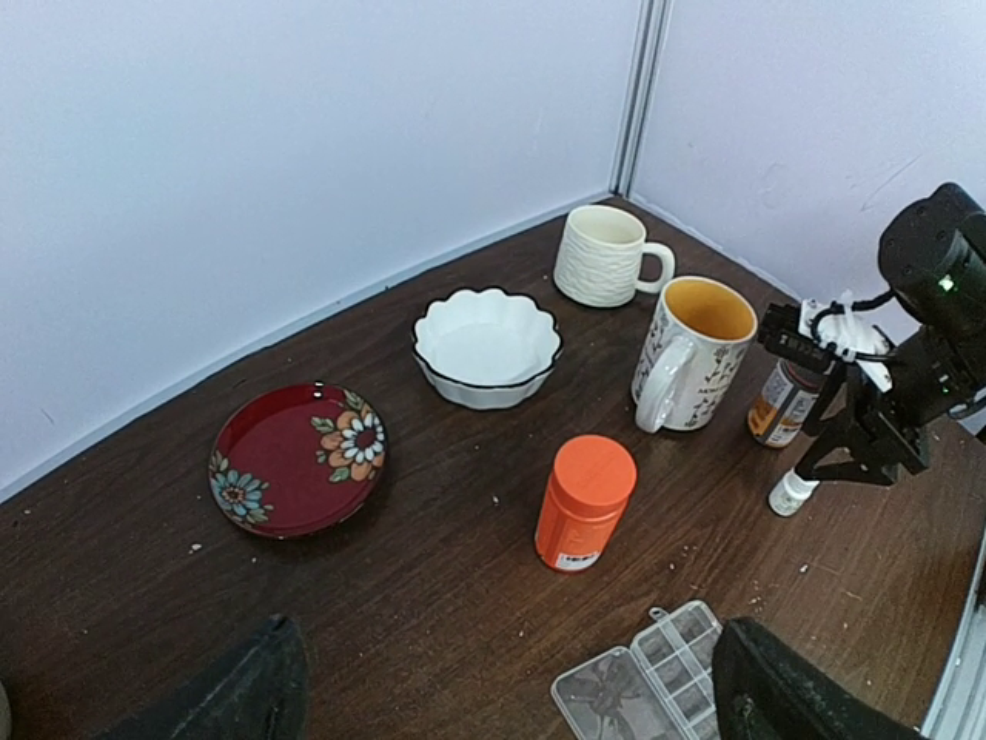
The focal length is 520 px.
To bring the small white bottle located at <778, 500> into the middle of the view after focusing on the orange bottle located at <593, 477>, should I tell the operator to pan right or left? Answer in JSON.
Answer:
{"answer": "right"}
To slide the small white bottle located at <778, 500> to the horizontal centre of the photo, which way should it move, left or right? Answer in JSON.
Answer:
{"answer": "left"}
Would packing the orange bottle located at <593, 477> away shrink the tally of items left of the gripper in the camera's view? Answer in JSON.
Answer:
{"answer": "no"}
